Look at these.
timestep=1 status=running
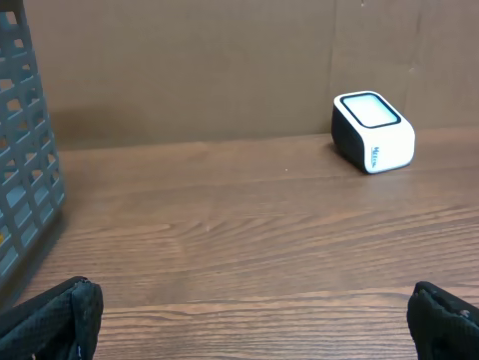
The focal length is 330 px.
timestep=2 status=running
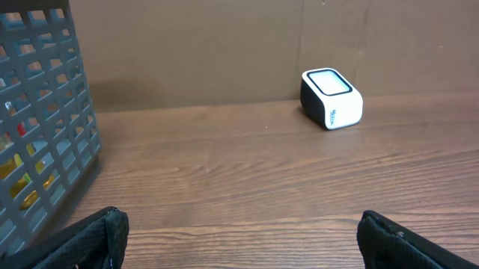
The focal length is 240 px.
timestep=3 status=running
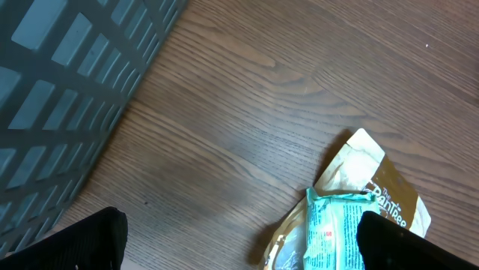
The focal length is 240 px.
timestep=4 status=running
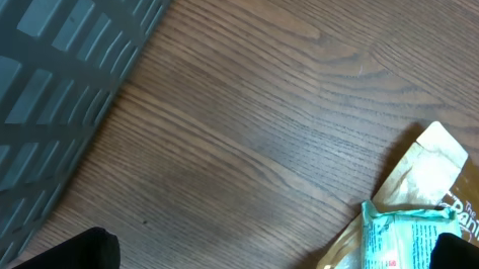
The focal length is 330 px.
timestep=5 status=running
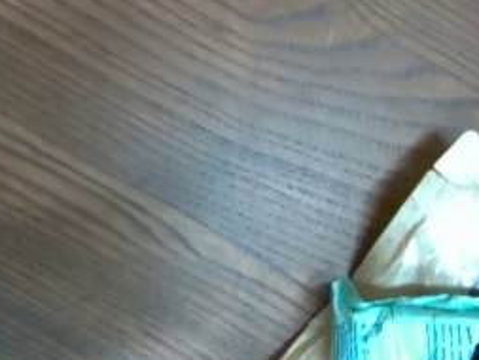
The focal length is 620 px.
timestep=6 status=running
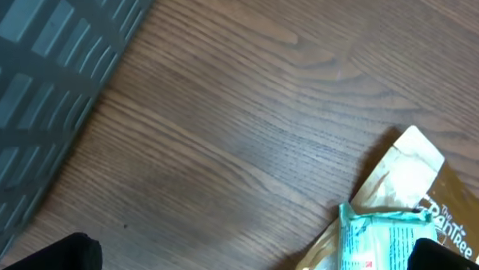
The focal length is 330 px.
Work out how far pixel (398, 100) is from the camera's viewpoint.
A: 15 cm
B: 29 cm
B

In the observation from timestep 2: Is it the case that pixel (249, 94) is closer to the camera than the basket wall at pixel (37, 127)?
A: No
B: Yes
A

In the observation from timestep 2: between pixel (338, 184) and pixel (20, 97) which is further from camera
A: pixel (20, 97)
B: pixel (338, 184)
B

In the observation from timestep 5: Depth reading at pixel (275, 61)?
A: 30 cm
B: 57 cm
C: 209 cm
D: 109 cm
A

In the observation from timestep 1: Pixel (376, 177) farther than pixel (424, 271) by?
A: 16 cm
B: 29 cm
A

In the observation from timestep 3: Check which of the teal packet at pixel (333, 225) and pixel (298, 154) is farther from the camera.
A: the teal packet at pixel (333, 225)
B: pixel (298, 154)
B

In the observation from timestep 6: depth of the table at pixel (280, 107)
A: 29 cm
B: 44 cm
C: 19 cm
A

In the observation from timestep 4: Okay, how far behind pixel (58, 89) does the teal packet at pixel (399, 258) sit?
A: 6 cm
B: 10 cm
A

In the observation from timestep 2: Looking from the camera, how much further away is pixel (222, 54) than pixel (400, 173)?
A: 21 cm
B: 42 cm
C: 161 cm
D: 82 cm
A

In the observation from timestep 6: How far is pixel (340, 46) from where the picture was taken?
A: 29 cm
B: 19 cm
A

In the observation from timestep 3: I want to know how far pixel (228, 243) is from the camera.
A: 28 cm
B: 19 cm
A

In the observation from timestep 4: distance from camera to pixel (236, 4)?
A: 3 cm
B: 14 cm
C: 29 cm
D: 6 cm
C

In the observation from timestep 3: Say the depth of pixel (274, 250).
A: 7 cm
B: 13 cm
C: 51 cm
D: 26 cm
D

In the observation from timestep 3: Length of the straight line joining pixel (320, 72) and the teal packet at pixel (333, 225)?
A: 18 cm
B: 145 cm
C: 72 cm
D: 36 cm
A

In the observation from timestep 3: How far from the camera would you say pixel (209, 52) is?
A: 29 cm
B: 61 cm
A

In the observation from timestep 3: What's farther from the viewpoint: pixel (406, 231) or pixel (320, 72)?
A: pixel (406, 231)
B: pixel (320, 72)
B

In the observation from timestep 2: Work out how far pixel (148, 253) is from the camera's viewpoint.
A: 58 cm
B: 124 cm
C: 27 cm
C

